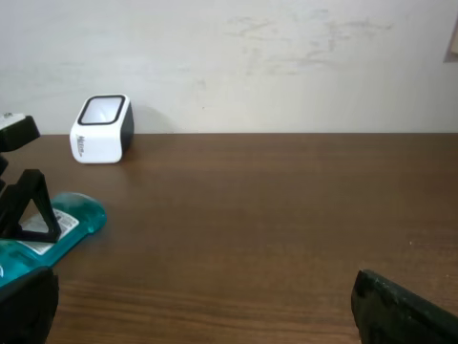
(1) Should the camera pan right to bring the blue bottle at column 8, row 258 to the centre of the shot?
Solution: no
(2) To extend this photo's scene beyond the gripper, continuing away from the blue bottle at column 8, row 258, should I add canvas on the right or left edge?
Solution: right
